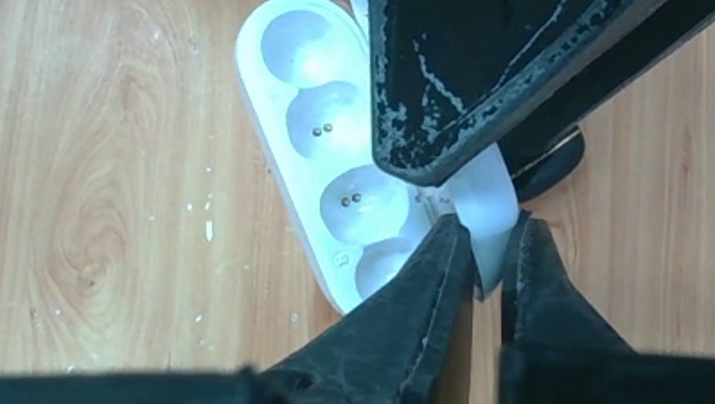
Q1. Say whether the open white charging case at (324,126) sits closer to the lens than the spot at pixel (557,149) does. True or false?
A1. True

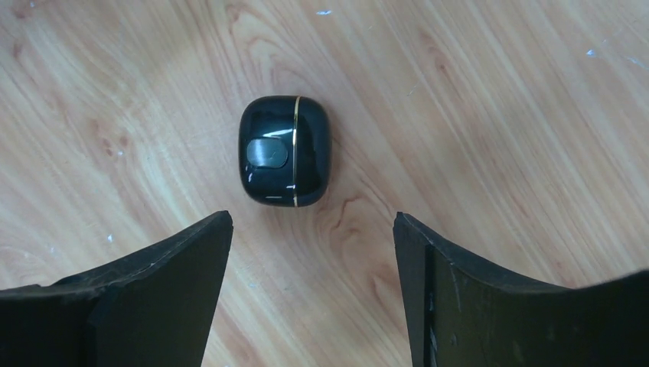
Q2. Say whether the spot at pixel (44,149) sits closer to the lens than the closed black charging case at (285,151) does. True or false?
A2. False

